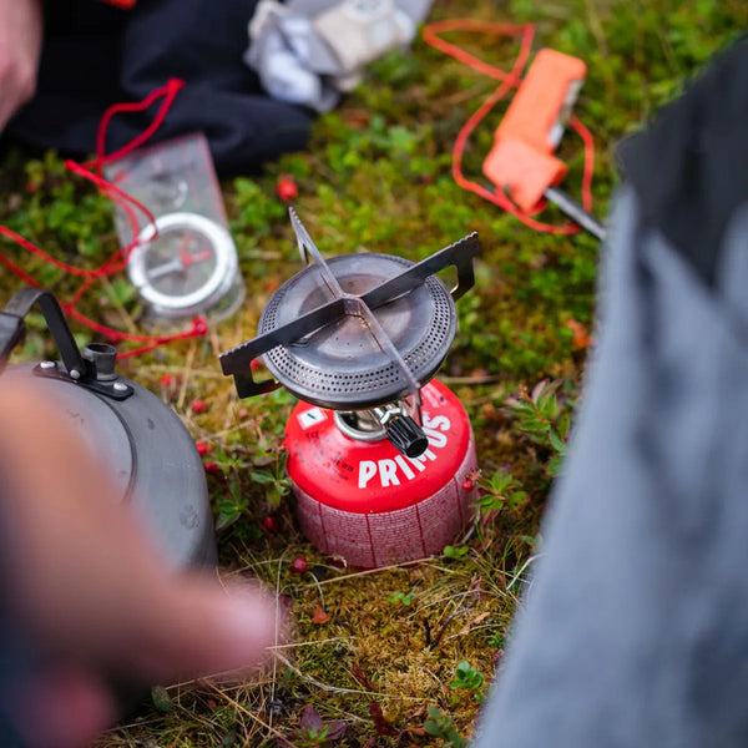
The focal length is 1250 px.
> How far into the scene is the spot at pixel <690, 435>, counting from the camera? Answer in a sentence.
The distance from the camera to the spot at pixel <690, 435> comes out to 47.3cm.
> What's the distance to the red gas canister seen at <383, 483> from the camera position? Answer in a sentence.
The camera sees the red gas canister seen at <383, 483> at a depth of 68.0cm.
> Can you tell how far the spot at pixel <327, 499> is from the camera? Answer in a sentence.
Along the camera's viewing axis, the spot at pixel <327, 499> is 69.1cm out.
